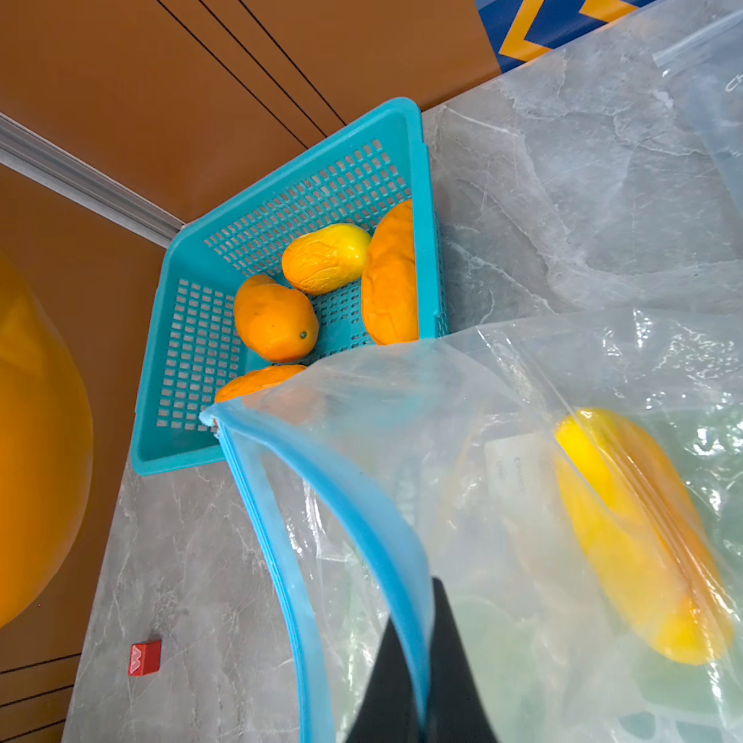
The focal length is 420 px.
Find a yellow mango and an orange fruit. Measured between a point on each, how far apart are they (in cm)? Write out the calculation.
Yellow mango: pixel (324, 259), depth ≈ 43.0 cm
Orange fruit: pixel (270, 308), depth ≈ 42.4 cm
Gap across the image ≈ 7.2 cm
Depth gap = 43.0 - 42.4 = 0.6 cm
Total distance = sqrt(gap across the image^2 + depth gap^2) = sqrt(7.2^2 + 0.6^2) = 7.2 cm
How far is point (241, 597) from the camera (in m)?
0.435
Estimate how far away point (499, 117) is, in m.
0.431
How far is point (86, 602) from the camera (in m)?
0.595
